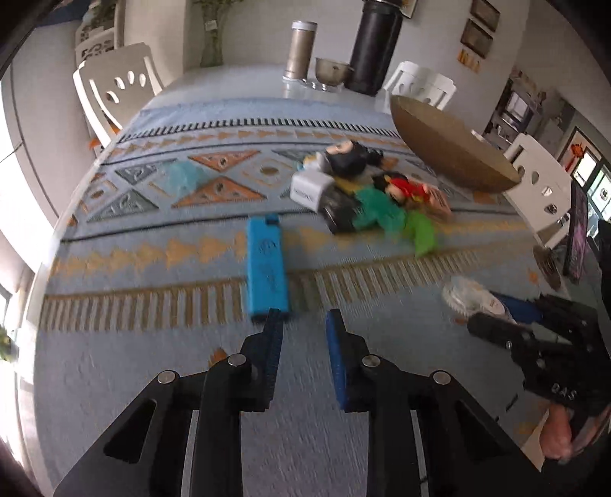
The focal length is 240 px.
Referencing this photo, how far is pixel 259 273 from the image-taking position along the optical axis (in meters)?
0.145

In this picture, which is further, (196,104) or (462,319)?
(196,104)

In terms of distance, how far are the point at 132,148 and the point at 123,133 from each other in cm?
8.2

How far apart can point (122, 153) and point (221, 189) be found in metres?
0.183

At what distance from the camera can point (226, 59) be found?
2.199ft

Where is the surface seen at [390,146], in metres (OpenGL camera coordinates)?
(0.139, 0.173, -0.327)

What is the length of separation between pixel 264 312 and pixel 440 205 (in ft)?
0.682

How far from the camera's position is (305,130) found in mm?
305

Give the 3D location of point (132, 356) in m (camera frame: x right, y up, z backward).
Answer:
(-0.104, -0.062, -0.106)

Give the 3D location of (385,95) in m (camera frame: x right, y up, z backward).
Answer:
(0.281, 0.546, -0.634)

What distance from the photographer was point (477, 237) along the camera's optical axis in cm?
23.0

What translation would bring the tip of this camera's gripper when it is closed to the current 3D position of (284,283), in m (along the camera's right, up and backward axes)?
(-0.011, 0.018, -0.013)

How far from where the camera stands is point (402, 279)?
0.571 ft

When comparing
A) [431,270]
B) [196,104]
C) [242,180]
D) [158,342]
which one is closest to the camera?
[158,342]

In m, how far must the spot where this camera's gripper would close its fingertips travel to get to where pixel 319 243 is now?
0.068

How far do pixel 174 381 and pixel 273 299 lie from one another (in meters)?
0.081

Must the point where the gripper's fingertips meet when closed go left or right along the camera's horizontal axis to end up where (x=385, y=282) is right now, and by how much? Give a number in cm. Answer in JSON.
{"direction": "right", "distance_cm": 6.2}

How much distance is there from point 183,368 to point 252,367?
6.9cm

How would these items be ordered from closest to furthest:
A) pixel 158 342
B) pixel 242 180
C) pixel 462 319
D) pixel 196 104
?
pixel 158 342, pixel 462 319, pixel 242 180, pixel 196 104

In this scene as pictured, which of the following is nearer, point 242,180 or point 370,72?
point 242,180

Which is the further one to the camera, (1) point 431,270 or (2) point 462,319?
(1) point 431,270

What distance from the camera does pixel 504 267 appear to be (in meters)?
0.210

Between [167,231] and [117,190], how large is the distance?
3.93 inches

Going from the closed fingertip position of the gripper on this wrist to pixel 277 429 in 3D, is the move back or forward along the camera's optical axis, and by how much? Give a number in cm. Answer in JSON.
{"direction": "back", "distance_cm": 3.0}

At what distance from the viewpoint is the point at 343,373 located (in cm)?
7.5

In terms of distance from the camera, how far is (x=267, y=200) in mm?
201

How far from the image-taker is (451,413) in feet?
0.155
